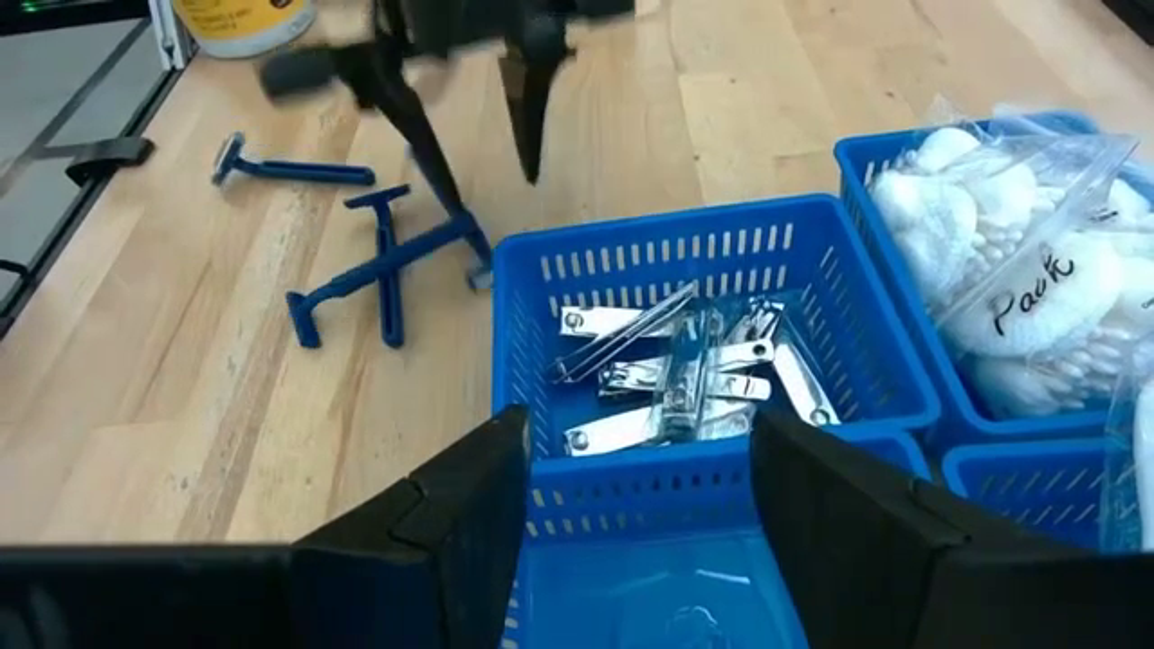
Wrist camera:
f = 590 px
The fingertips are 141 millimetres off the table.
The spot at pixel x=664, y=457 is 59 millimetres above the table.
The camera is 241 millimetres above the table.
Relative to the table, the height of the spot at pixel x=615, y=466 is 58 millimetres.
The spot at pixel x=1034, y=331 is 51 millimetres above the table.
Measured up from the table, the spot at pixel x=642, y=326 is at 17 millimetres.
